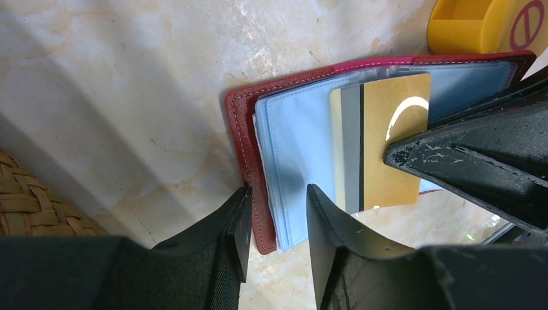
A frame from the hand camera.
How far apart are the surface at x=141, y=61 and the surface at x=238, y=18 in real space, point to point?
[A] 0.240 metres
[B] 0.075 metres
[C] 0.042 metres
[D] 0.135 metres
[C]

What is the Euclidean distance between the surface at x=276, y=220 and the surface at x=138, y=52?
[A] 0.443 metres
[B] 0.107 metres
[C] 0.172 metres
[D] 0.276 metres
[B]

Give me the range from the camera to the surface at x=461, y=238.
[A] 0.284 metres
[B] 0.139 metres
[A]

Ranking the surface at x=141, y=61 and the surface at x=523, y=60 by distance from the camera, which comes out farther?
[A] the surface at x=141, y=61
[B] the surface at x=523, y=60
[B]

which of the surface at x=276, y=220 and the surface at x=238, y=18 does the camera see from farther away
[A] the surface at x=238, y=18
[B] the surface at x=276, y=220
[B]

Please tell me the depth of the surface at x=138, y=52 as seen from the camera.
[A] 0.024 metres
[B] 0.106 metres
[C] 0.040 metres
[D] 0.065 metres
[B]

